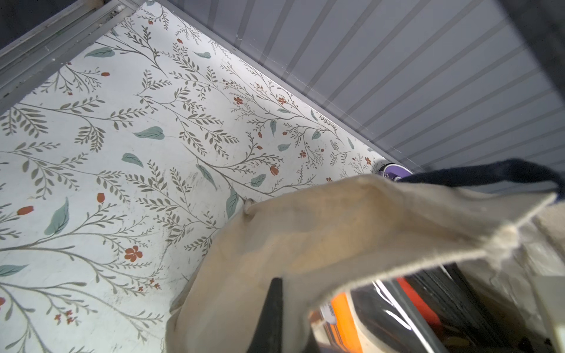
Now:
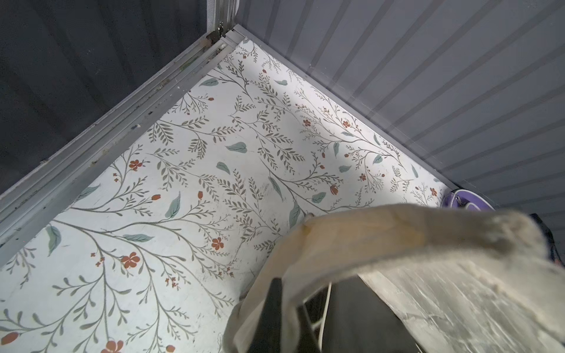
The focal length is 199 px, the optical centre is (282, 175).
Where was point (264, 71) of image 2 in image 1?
[179, 40]
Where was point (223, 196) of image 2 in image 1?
[136, 194]
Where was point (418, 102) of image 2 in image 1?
[347, 74]
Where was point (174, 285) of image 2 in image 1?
[70, 320]
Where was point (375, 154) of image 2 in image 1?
[314, 130]
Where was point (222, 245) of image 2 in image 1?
[140, 255]
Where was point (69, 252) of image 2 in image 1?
out of view
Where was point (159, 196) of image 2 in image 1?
[31, 208]
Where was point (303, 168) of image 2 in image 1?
[238, 151]
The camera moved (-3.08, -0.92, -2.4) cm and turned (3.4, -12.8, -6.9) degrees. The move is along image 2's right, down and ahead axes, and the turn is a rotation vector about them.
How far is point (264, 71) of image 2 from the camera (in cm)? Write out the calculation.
Match in image 1: (179, 40)
Lens distortion: small, but non-square pixels can throw off triangulation
Depth by eye ≈ 38.7 cm
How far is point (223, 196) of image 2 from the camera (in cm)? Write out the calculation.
Match in image 1: (136, 194)
Lens distortion: small
Corrected for the turn = (136, 194) rotated by (-3.4, 12.8, 6.9) degrees = (193, 190)
Shift in x = 193 − 223 = -30 px
Pixels from centre = 193 − 282 = -89 px
Depth = (focal length × move right − pixels from centre × move ahead) ÷ shift = (199 × (-3.08) − (-89) × (-2.4)) ÷ (-30) = (-612.92 − 213.6) ÷ (-30) = -826.52 ÷ (-30) = 27.6 cm
